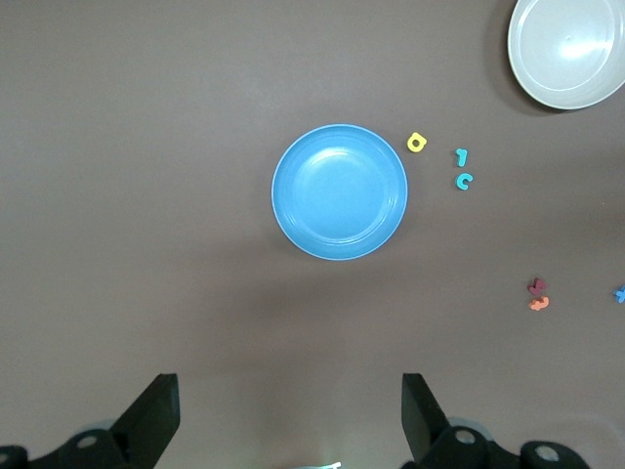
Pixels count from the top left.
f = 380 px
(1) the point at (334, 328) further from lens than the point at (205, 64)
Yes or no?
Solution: yes
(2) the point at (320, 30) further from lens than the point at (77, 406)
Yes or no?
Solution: no
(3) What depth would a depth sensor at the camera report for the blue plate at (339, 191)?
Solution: 566 millimeters
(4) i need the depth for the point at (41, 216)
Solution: 558 millimeters
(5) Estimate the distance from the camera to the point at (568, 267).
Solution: 620 millimeters
